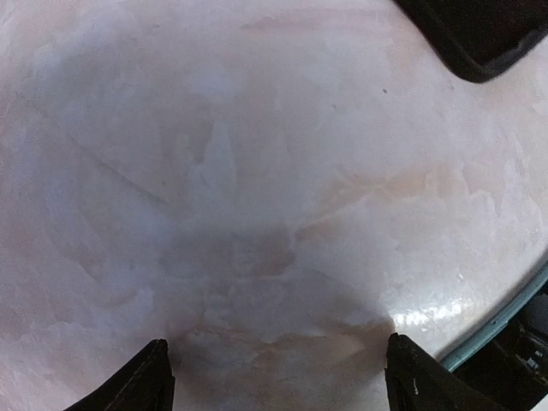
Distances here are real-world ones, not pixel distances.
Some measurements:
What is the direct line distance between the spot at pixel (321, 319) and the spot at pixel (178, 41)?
approx 10.8 cm

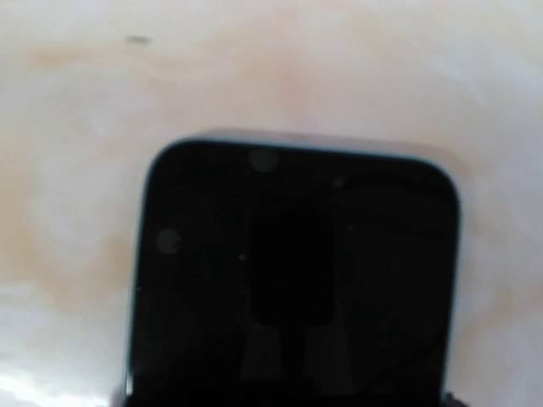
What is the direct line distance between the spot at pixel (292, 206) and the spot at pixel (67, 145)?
approx 5.9 cm

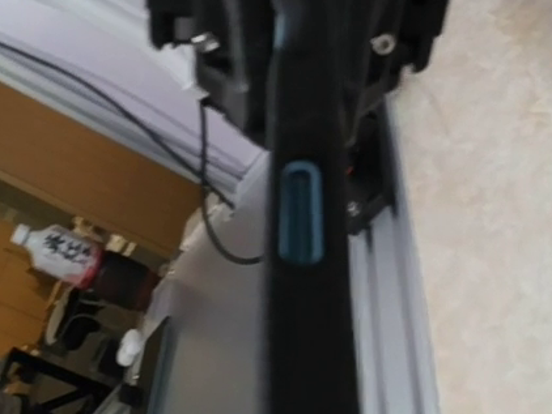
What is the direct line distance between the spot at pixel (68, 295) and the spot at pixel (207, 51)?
approx 342.3 cm

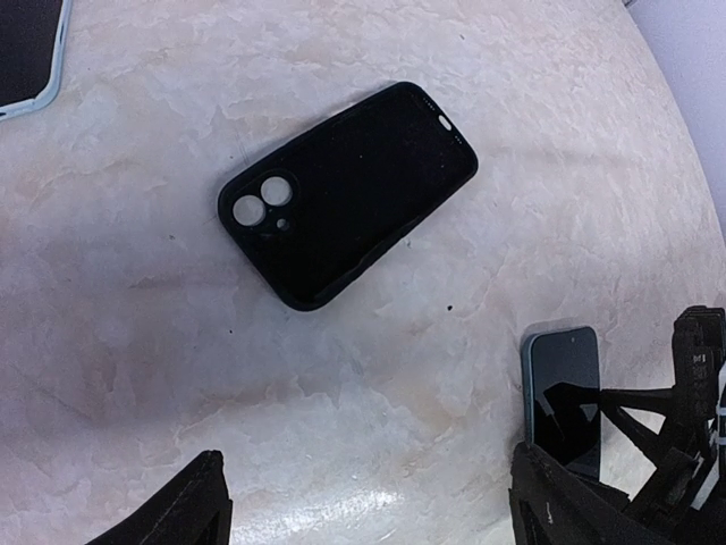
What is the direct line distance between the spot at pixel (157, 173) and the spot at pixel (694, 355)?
approx 27.1 cm

